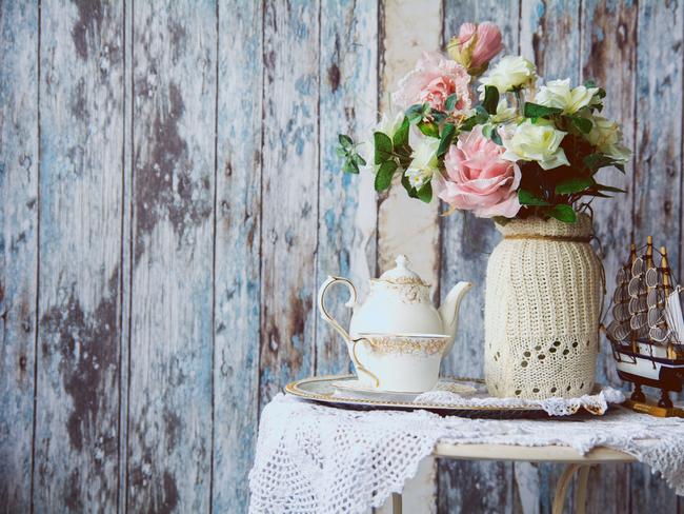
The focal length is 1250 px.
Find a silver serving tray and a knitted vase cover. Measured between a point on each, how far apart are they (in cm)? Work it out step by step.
Silver serving tray: pixel (393, 402), depth ≈ 138.3 cm
Knitted vase cover: pixel (543, 311), depth ≈ 145.1 cm
Difference in the image plane ≈ 20.3 cm
Depth difference = 145.1 - 138.3 = 6.8 cm
Distance = √(difference in the image plane² + depth difference²) = √(20.3² + 6.8²) = 21.4 cm
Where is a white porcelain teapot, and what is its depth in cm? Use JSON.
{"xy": [397, 305], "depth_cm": 150.3}
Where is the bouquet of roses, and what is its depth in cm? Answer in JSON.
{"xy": [491, 135], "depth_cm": 141.1}
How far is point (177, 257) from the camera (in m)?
1.94
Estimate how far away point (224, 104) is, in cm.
194.2
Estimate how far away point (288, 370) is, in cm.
192.8
